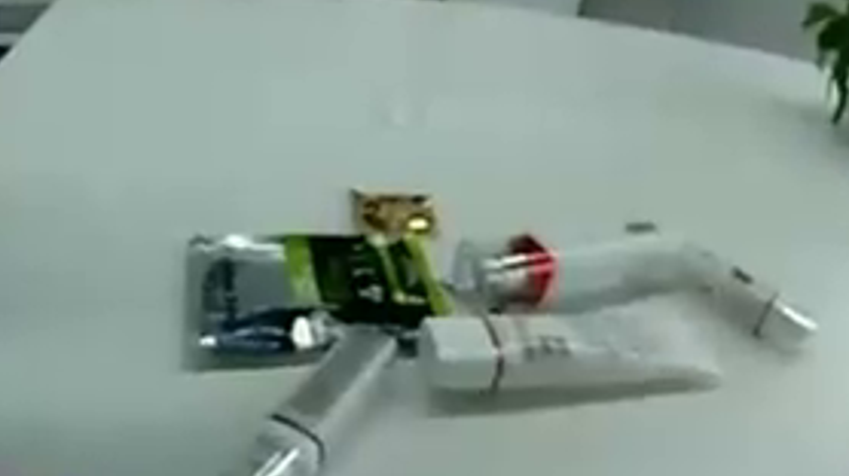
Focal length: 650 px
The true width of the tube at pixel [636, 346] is 1.7 in.
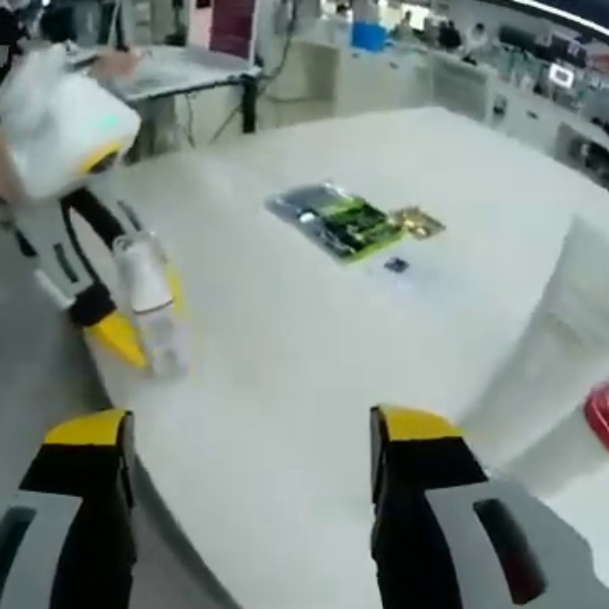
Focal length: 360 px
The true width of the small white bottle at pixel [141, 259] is 1.1 in.
